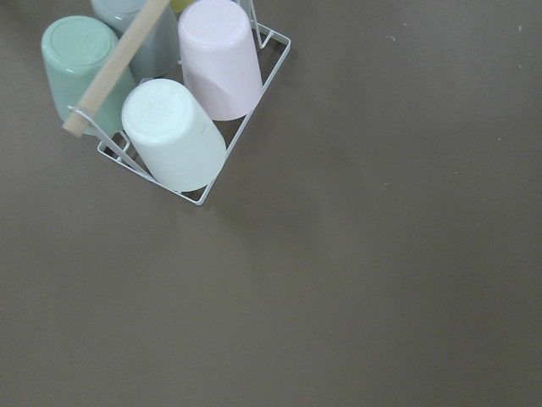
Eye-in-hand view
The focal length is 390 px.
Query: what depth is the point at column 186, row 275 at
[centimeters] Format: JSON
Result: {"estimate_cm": 42.7}
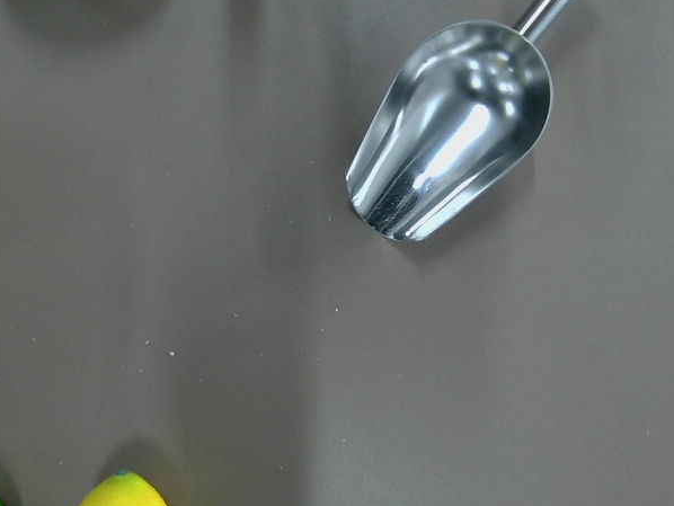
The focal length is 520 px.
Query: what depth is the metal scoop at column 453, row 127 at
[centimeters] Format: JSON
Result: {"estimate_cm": 34.0}
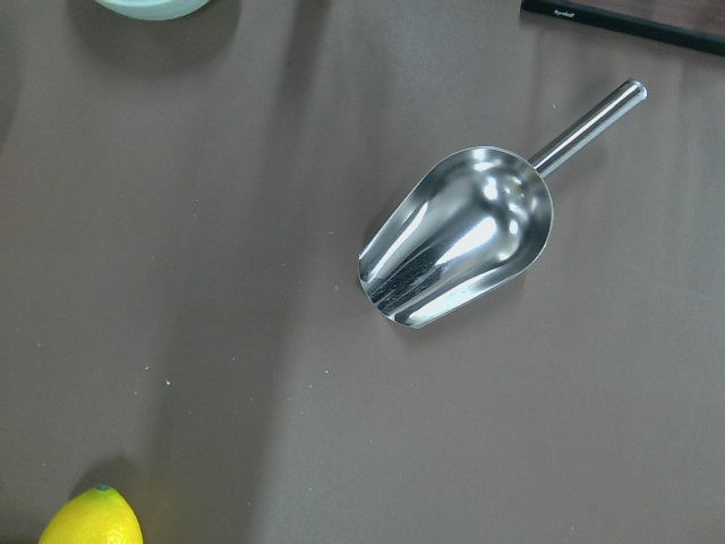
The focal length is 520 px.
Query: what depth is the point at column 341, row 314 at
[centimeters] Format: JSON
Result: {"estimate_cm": 39.8}
